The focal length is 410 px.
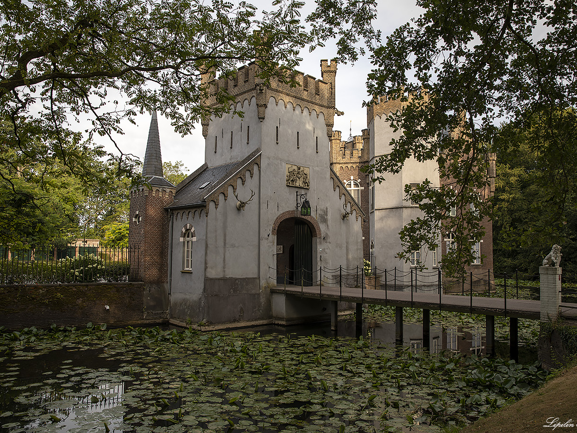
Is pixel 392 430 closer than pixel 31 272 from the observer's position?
Yes

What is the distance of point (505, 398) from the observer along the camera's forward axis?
282 inches

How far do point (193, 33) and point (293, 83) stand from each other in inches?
82.2

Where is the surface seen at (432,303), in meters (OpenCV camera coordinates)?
(4.14, 2.48, 11.75)

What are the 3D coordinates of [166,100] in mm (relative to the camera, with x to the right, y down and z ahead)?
(-2636, -2515, 8977)

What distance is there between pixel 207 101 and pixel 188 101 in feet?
38.1

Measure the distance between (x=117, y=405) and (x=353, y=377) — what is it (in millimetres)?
4568

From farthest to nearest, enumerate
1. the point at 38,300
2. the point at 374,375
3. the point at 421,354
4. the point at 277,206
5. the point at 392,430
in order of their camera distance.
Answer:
1. the point at 277,206
2. the point at 38,300
3. the point at 421,354
4. the point at 374,375
5. the point at 392,430

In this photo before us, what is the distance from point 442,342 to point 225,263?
8.04m

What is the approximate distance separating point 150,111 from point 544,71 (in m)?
7.77

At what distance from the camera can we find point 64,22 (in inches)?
282

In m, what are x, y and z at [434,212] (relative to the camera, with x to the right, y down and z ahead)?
(2.35, -0.07, 6.57)

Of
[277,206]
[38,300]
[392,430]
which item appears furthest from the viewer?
[277,206]

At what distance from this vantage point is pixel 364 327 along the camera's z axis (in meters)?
15.5

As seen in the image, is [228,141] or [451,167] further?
[228,141]

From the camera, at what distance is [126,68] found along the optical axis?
24.8 feet

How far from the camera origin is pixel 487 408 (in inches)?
264

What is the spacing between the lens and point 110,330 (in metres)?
13.1

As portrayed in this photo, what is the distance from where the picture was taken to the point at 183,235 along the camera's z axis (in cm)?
1664

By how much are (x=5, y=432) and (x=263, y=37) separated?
8210 mm

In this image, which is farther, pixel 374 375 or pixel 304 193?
pixel 304 193

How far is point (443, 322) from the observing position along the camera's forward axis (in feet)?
52.0

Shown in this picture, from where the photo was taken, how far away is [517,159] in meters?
30.3
